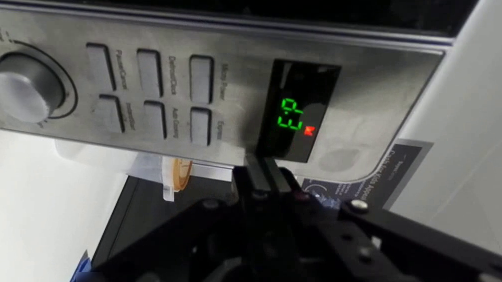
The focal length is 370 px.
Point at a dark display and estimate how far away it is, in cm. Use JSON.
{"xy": [302, 82], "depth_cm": 14.1}
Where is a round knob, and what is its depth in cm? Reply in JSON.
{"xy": [24, 83], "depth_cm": 15.7}
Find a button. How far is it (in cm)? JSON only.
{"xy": [201, 62], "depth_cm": 14.3}
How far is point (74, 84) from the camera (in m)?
0.168
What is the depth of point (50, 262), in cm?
41.5
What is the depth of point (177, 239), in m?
0.103
